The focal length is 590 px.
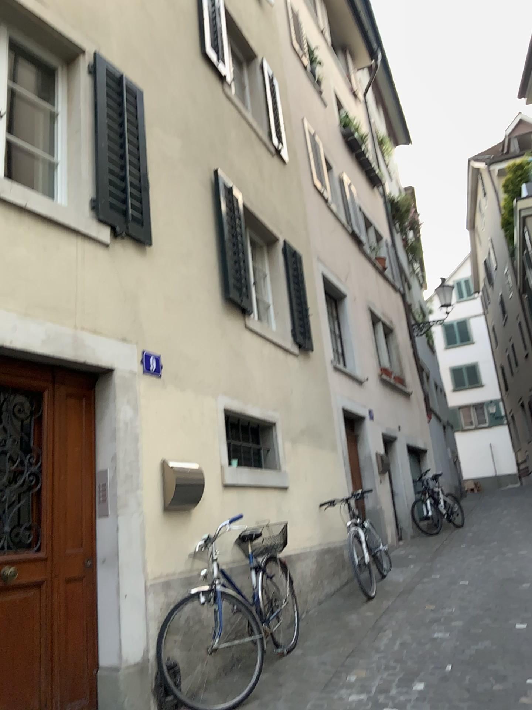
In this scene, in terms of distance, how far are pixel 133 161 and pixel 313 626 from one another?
13.1 feet

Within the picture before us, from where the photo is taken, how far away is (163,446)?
4070 mm

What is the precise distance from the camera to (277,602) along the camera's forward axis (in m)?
4.53

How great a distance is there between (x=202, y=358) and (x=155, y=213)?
119 cm

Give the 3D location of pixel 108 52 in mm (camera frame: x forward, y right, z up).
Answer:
(4484, -1200, 2264)

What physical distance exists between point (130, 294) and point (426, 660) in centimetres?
316

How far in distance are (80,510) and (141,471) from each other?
0.44 meters

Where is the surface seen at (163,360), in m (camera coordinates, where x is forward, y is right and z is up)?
(4.33, -0.76, -0.05)

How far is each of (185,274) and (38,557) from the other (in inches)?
97.0

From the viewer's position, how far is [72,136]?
4145 millimetres

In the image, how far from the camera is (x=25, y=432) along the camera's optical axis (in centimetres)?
338

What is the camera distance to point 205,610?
12.7ft

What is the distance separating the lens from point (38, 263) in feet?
11.4

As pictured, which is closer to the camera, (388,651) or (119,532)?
(119,532)

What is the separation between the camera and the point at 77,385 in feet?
12.3

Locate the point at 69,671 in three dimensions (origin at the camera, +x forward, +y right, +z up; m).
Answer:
(3.23, -1.07, -1.73)

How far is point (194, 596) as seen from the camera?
3.72 metres

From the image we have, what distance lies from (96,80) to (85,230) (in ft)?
4.18

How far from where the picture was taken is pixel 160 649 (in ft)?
11.5
